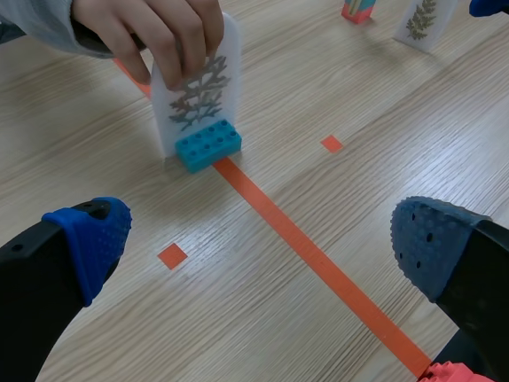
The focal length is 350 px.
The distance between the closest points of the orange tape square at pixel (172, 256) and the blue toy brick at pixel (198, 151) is 0.08 m.
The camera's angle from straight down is 33 degrees.
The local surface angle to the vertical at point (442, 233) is 5 degrees.
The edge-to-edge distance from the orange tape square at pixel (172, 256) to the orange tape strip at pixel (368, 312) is 0.08 m.
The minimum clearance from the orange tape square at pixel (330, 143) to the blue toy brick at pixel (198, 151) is 0.09 m.
